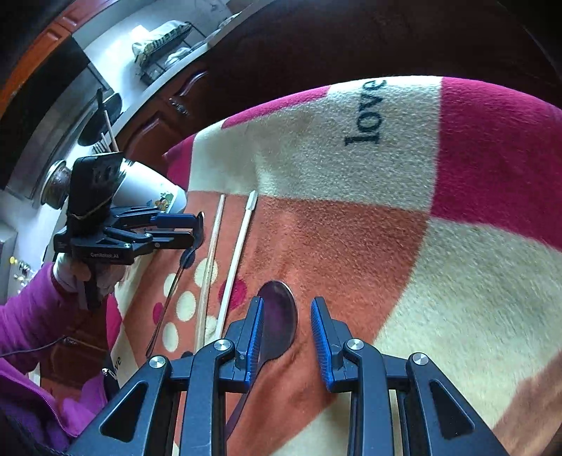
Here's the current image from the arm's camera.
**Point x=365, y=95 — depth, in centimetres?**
It's roughly 11.1 centimetres from the lens.

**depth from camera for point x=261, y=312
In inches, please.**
I'd say 4.1 inches.

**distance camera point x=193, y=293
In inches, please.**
8.0 inches, roughly.

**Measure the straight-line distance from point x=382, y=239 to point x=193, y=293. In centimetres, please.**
Best guess: 18.0 centimetres.

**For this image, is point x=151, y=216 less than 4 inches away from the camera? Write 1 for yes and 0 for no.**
0

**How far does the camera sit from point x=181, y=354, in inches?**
Somewhere near 6.9 inches.

